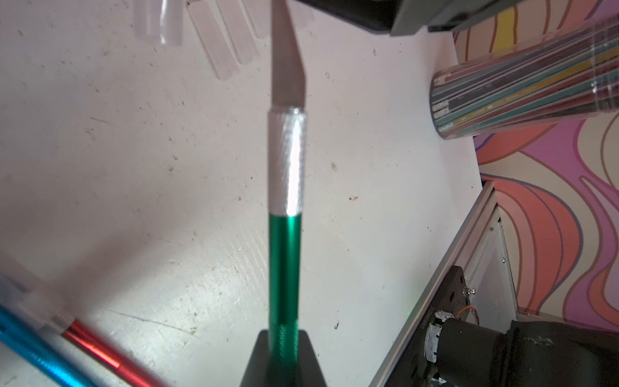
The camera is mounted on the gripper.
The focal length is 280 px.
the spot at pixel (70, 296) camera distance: 10.8 centimetres
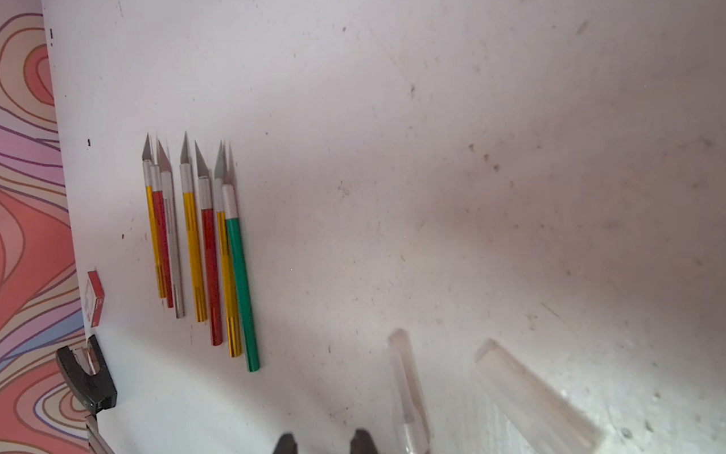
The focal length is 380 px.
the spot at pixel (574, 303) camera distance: 12.9 centimetres
